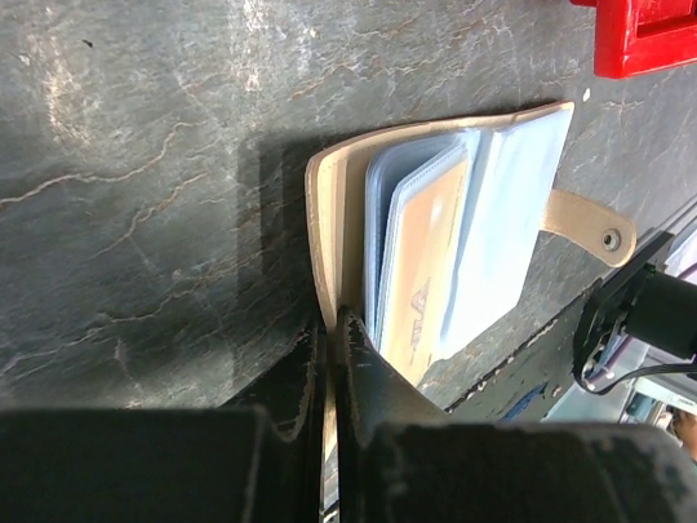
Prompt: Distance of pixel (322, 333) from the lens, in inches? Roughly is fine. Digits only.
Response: 5

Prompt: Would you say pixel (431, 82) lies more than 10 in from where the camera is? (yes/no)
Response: no

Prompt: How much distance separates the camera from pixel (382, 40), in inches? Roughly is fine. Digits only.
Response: 5

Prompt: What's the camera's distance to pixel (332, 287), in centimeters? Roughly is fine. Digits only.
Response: 14

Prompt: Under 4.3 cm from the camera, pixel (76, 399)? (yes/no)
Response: no

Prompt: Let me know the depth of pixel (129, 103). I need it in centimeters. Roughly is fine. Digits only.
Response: 9

